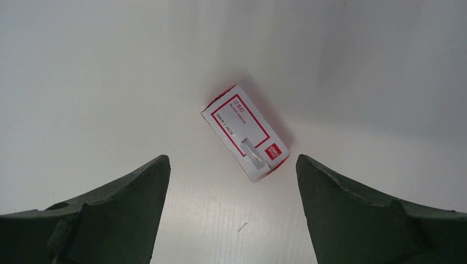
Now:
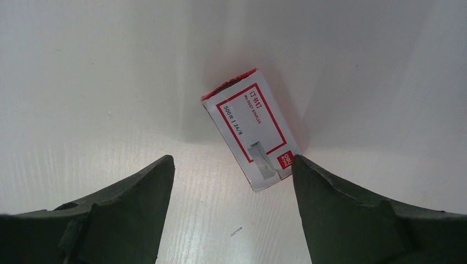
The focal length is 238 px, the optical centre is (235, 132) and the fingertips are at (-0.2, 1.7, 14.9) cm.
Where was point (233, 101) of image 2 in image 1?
[221, 109]
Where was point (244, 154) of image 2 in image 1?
[238, 150]
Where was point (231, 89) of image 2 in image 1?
[219, 101]
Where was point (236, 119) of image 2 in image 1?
[226, 122]
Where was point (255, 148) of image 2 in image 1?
[245, 144]
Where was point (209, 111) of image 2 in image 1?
[207, 120]
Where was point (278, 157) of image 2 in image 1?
[265, 149]
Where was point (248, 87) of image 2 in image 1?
[231, 98]
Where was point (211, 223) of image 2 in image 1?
[220, 218]
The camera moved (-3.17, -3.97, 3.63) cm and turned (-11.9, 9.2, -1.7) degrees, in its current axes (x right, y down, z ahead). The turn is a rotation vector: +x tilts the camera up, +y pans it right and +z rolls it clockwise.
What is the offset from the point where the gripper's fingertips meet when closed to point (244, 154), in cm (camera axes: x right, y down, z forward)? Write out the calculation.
Same point in image 1: (238, 150)
Lens distortion: small
Corrected for the turn = (238, 150) rotated by (11.9, -9.2, 1.7) degrees = (199, 100)
Parallax in y = 100 - 154 = -54 px
Pixels from centre = 100 - 132 = -32 px
Depth = (focal length · move down - pixels from centre · move ahead) / parallax = (238 · (-3.97) - (-32) · 3.63) / (-54) = (-944.86 - (-116.16)) / (-54) = -828.7 / (-54) = 15.3 cm
Right of the camera = (x - centre x) · depth / focal length = (244 - 235) · 15.3 / 238 = 0.6 cm
Down from the camera = (y - centre y) · depth / focal length = (154 - 132) · 15.3 / 238 = 1.4 cm
From the fingertips = (right, down, depth) - fingertips = (0.6, 1.4, 15.3) - (-0.2, 1.7, 14.9) = (0.8, -0.3, 0.4) cm
Between the fingers? yes
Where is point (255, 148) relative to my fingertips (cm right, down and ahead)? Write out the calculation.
Same point in image 1: (245, 144)
Lens distortion: small
Corrected for the turn = (245, 144) rotated by (11.9, -9.2, 1.7) degrees = (207, 94)
Parallax in y = 94 - 148 = -54 px
Pixels from centre = 94 - 132 = -38 px
Depth = (focal length · move down - pixels from centre · move ahead) / parallax = (238 · (-3.97) - (-38) · 3.63) / (-54) = (-944.86 - (-137.94)) / (-54) = -806.92 / (-54) = 14.9 cm
Right of the camera = (x - centre x) · depth / focal length = (255 - 235) · 14.9 / 238 = 1.3 cm
Down from the camera = (y - centre y) · depth / focal length = (148 - 132) · 14.9 / 238 = 1.0 cm
From the fingertips = (right, down, depth) - fingertips = (1.3, 1.0, 14.9) - (-0.2, 1.7, 14.9) = (1.5, -0.7, 0.0) cm
Between the fingers? yes
